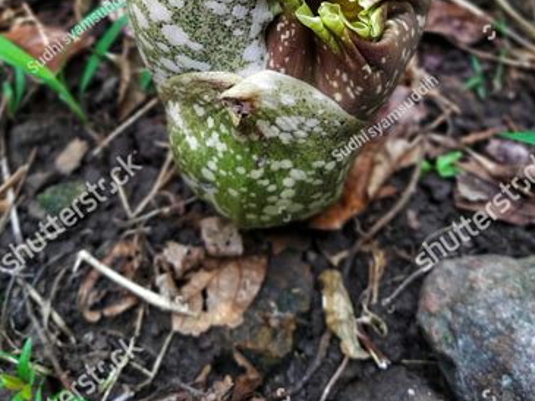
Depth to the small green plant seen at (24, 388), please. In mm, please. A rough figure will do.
490 mm.
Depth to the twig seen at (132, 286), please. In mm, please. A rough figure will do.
525 mm.
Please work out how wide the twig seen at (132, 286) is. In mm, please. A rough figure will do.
5 mm.
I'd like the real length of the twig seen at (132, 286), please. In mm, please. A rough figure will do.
67 mm.
